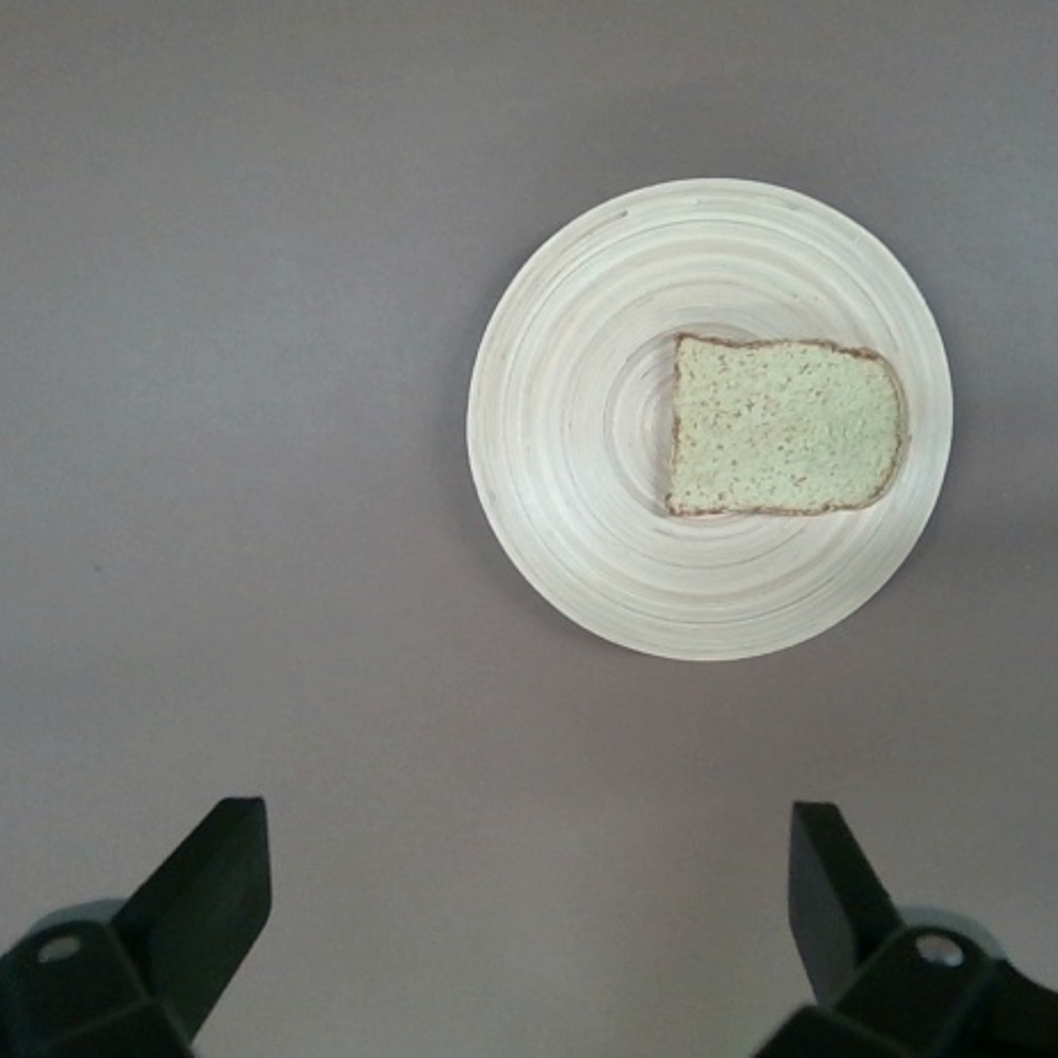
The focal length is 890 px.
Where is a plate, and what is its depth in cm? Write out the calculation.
Location: (711, 257)
Opposite edges: (469, 419), (951, 419)
Span in the image = 951 − 469 = 482 px
Real span ≈ 29.9 cm
Distance = focal length × real span ÷ span in the image = 890 × 29.9 ÷ 482 = 55.2 cm
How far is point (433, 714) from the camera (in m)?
0.637
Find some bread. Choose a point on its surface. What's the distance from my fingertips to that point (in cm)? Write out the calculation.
Where the fingertips would meet: pixel (529, 854), depth ≈ 16.4 cm
Bread: pixel (789, 428), depth ≈ 55.8 cm
Ahead = object depth − fingertip depth = 55.8 − 16.4 = 39.4 cm
Right of the fingertips ≈ 13.9 cm
Down from the fingertips ≈ -12.0 cm
Total distance = √(ahead² + right² + down²) = √(39.4² + 13.9² + (-12.0)²) = 43.5 cm
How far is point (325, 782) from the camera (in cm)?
64.9
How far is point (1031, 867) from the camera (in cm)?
63.3
